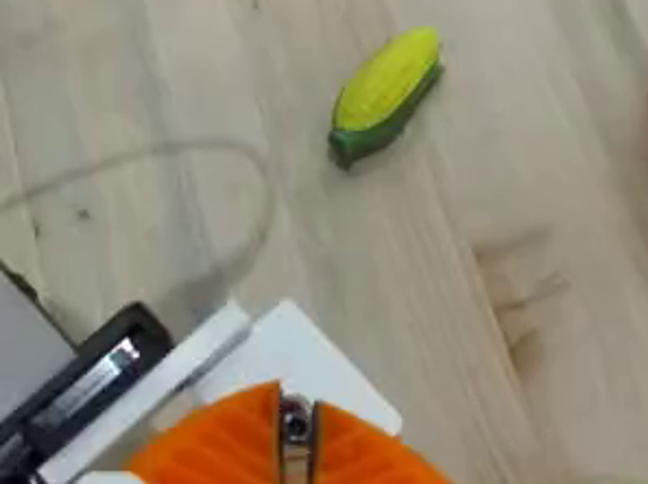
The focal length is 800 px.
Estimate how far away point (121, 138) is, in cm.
44.8
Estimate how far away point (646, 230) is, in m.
0.441
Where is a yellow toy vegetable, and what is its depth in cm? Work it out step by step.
Position in the image: (380, 97)
Edge pixels: (336, 163), (429, 28)
Size in the image = sqrt((429 - 336)^2 + (163 - 28)^2) = 164 px
True size: about 8.8 cm
Distance from the camera = focal length * true size / size in the image = 800 * 8.8 / 164 = 42.9 cm
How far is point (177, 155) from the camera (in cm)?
44.6
